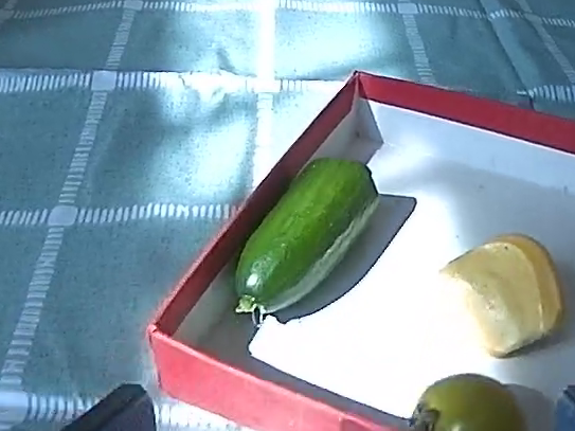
In this photo, which way must the yellow fruit chunk travel vertically to reach the small green round fruit at (472, 429): up or down?
A) down
B) up
A)

Does the small green round fruit at (472, 429) have to shift right or left so it's in the horizontal middle of the photo?
A) right
B) left
B)

is the yellow fruit chunk more than 8.9 centimeters across
A) No
B) Yes
A)

